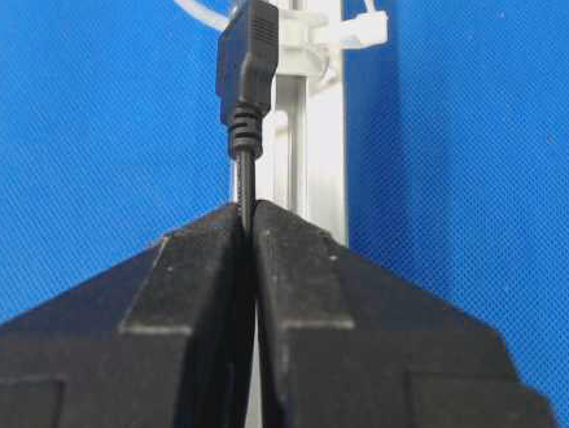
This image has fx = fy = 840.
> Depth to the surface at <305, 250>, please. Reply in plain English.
Along the camera's viewing axis, the surface at <305, 250> is 11.8cm out.
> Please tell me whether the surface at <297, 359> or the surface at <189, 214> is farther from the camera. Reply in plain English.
Checking the surface at <297, 359> against the surface at <189, 214>, the farther from the camera turns out to be the surface at <189, 214>.
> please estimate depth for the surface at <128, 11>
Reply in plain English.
The camera is separated from the surface at <128, 11> by 26.3cm.
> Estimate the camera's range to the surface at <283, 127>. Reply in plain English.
Seen from the camera, the surface at <283, 127> lies at a depth of 22.8cm.
